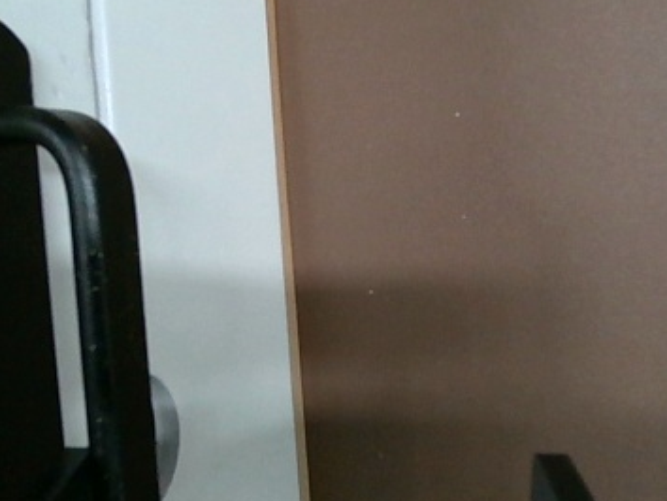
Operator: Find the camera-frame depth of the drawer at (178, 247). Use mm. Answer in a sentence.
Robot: The drawer at (178, 247) is at a depth of 221mm.
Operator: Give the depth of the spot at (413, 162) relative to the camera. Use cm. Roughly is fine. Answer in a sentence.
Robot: The spot at (413, 162) is at a depth of 28cm.
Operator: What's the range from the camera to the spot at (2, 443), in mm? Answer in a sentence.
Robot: Measured from the camera, the spot at (2, 443) is 153mm away.
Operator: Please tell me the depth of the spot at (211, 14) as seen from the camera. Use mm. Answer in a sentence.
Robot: The camera sees the spot at (211, 14) at a depth of 243mm.
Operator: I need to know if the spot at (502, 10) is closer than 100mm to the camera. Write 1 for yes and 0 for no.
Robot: 0
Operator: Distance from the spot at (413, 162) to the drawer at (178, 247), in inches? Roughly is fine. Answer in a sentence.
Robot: The spot at (413, 162) lies at a distance from the drawer at (178, 247) of about 4in.
